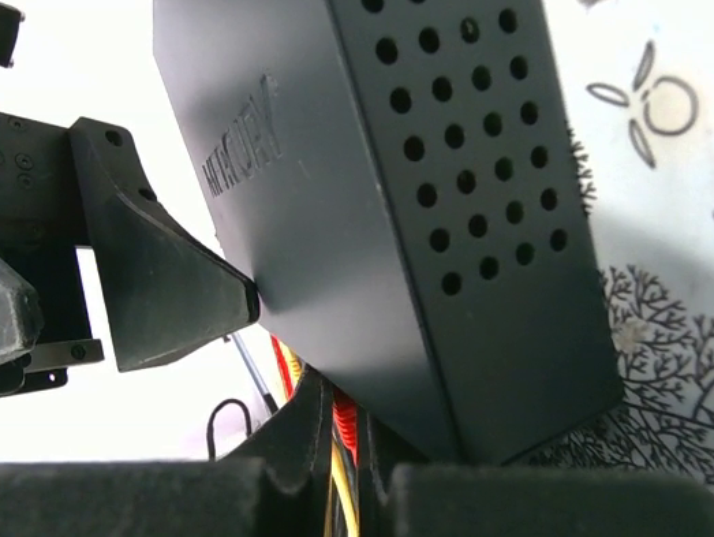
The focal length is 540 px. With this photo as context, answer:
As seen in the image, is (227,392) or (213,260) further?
(227,392)

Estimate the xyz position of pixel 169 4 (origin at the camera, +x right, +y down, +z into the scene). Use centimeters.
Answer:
(-4.6, -6.4, 13.3)

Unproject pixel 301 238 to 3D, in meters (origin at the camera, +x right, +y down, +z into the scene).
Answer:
(-0.010, -0.005, 0.098)

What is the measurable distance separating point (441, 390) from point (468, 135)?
3.0 cm

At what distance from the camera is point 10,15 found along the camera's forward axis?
210mm

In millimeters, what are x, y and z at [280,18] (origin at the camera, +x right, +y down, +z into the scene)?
(-10, -33, 72)

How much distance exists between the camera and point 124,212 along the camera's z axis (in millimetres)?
188

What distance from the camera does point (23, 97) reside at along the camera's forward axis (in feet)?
1.644

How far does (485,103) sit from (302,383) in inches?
2.97

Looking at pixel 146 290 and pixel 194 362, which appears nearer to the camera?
pixel 146 290

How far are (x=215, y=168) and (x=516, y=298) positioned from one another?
10.9 cm

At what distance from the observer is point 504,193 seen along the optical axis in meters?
0.063

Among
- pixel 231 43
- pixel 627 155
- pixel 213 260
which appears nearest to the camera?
pixel 627 155

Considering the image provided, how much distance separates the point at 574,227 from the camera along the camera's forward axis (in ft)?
0.214

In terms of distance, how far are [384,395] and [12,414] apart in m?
0.708

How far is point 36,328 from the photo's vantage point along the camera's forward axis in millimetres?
104

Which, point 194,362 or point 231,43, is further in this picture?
point 194,362

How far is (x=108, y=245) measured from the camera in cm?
19.4

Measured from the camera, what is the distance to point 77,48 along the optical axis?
19.63 inches

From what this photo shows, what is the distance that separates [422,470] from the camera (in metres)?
0.033

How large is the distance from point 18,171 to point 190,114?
0.084m

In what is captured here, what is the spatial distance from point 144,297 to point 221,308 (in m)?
0.040

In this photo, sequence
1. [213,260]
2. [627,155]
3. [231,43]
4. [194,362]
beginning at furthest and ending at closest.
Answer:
[194,362]
[213,260]
[231,43]
[627,155]
